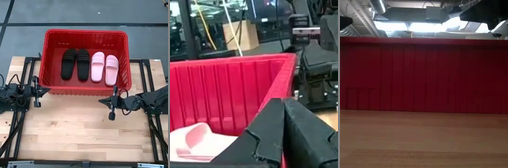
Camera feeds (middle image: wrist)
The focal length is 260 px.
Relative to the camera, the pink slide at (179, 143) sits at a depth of 56.3 centimetres.
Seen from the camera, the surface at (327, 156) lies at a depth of 6.1 centimetres.
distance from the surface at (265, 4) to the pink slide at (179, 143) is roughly 75.4 centimetres
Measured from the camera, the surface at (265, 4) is 111.4 centimetres away.
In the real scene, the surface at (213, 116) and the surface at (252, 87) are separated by 12.5 centimetres, point to point.
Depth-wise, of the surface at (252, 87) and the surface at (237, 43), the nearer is the surface at (252, 87).
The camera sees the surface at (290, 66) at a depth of 42.1 centimetres.
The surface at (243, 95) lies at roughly 60.8 centimetres from the camera.
